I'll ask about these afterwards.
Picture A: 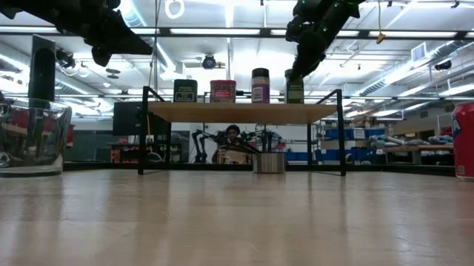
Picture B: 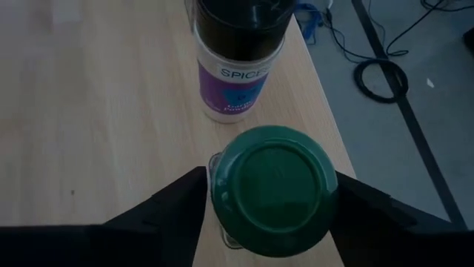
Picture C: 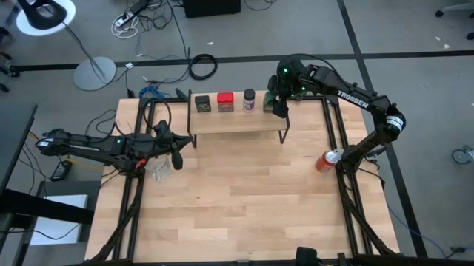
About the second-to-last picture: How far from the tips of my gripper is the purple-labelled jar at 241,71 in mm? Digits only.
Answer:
55
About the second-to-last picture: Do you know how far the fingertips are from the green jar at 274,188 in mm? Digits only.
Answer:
29
